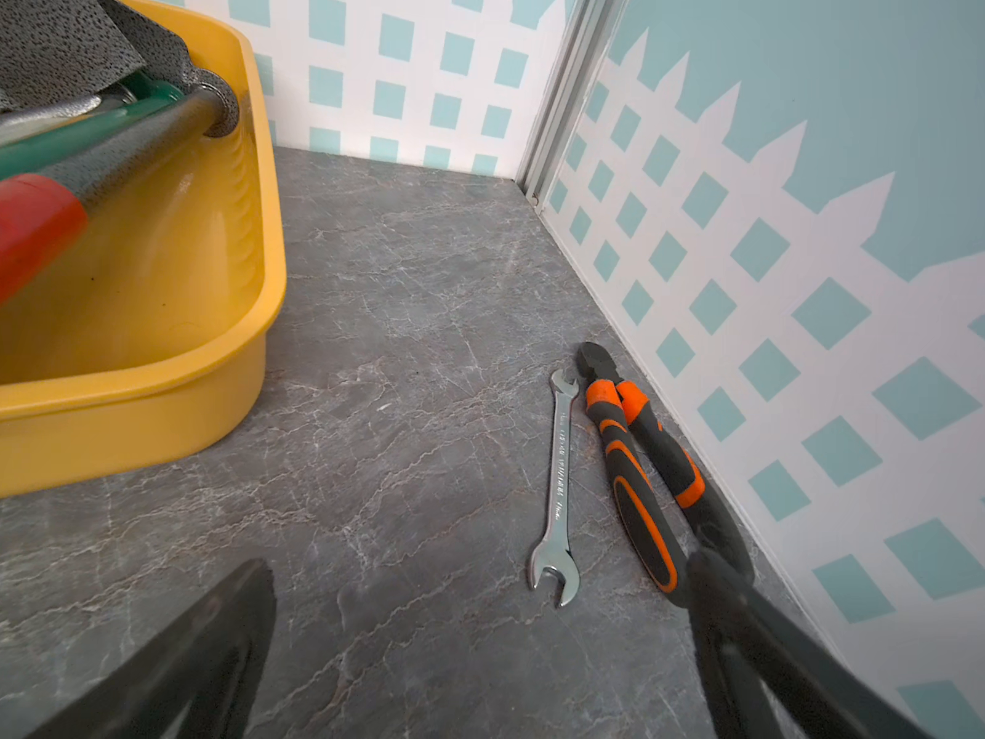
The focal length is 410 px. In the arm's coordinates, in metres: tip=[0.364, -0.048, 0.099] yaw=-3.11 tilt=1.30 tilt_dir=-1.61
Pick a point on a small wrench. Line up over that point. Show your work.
Small wrench: pixel (552, 558)
Where the gripper would land: (415, 684)
Offset right in the image ≈ 0.059 m
Offset up in the image ≈ 0.047 m
Image right, in the arm's axes = (cos(yaw), sin(yaw)) = (cos(-3.11), sin(-3.11)) = (-1.000, -0.032)
Image up, in the arm's axes = (-sin(yaw), cos(yaw)) = (0.032, -1.000)
Move = offset right * image right + offset up * image up = 0.059 * (-1.000, -0.032) + 0.047 * (0.032, -1.000) = (-0.057, -0.049) m
Target = tip + move = (0.364, -0.048) + (-0.057, -0.049) = (0.307, -0.097) m
Length of the move = sqrt((-0.057)^2 + (-0.049)^2) = 0.075 m
Lined up before moving (within 0.02 m)? 0.075 >= 0.02, so no
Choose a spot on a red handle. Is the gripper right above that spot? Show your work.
Red handle: pixel (35, 222)
Where the gripper would land: (415, 684)
Offset right in the image ≈ -0.156 m
Offset up in the image ≈ 0.096 m
Image right, in the arm's axes = (cos(yaw), sin(yaw)) = (cos(-3.11), sin(-3.11)) = (-1.000, -0.032)
Image up, in the arm's axes = (-sin(yaw), cos(yaw)) = (0.032, -1.000)
Move = offset right * image right + offset up * image up = -0.156 * (-1.000, -0.032) + 0.096 * (0.032, -1.000) = (0.159, -0.091) m
Target = tip + move = (0.364, -0.048) + (0.159, -0.091) = (0.523, -0.139) m
Length of the move = sqrt(0.159^2 + (-0.091)^2) = 0.183 m
Lined up (within 0.02 m)? 0.183 >= 0.02, so no
